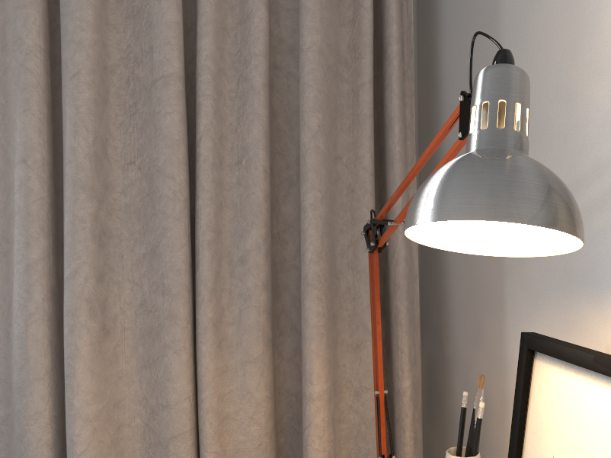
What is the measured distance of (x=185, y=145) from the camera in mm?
1169

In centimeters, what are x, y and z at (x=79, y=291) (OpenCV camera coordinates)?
(-36, 10, 110)

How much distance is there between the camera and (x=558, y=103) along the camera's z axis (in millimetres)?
898

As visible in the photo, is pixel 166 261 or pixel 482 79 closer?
pixel 482 79

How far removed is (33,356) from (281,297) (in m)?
0.44

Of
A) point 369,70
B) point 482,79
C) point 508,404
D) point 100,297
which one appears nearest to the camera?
point 482,79

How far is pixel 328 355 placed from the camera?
117 cm

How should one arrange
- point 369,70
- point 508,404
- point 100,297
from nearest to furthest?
point 508,404 → point 100,297 → point 369,70

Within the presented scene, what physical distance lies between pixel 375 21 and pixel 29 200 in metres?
0.71

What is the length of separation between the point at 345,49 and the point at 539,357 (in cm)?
71

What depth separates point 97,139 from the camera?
1125mm

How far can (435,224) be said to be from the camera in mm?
709

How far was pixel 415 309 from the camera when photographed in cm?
124

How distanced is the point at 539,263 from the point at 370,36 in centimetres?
54

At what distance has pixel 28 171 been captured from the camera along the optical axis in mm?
1113

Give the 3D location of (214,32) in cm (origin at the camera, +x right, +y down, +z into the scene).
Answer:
(-16, -34, 118)

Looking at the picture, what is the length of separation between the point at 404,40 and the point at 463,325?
21.1 inches

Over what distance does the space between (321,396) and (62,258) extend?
20.1 inches

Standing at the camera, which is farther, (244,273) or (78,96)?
(244,273)

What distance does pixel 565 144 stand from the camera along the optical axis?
883mm

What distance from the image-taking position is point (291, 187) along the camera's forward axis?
1.28 m

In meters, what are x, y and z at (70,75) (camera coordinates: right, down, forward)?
(-0.38, -0.25, 1.10)
